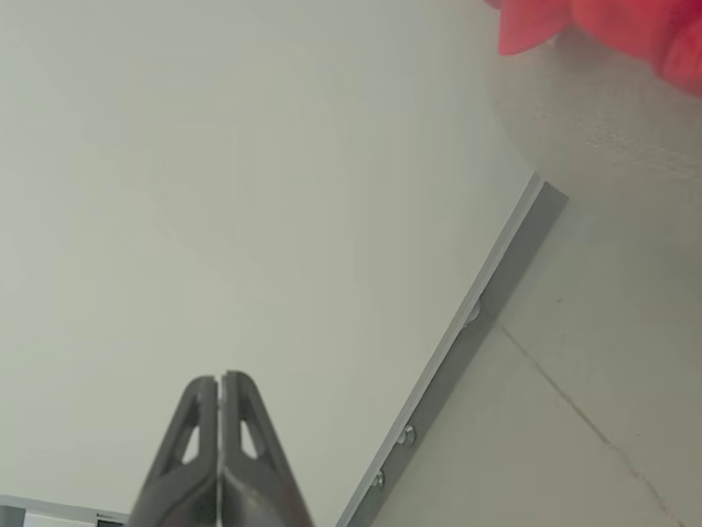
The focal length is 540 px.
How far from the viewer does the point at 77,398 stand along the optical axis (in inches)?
28.19

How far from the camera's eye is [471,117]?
0.734 metres

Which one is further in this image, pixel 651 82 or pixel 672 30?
pixel 651 82

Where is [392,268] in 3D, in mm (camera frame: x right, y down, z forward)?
(54, 9, 783)

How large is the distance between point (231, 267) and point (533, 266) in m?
0.429

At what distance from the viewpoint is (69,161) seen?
0.606 metres

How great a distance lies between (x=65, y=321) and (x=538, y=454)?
64.3 cm

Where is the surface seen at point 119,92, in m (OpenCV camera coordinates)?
(-0.259, -0.196, 0.599)

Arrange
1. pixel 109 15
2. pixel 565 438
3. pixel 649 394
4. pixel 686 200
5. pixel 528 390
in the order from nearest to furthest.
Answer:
pixel 686 200, pixel 109 15, pixel 649 394, pixel 565 438, pixel 528 390

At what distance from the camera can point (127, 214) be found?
0.648m

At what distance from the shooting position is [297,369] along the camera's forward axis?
803mm

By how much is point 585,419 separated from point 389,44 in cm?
48.6

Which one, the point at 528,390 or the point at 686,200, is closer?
the point at 686,200

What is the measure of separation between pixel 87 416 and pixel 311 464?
1.241 feet

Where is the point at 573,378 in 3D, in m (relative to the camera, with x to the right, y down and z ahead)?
(0.264, 0.143, 0.721)

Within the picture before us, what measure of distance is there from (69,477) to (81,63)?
616 mm

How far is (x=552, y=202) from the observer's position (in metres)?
0.861

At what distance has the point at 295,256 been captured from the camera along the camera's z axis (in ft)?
2.408

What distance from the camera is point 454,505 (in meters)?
0.829

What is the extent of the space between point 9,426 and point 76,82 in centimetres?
50.4

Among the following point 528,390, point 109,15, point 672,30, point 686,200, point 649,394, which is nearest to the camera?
point 672,30

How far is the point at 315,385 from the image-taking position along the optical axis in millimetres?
822

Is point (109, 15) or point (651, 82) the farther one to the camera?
point (109, 15)
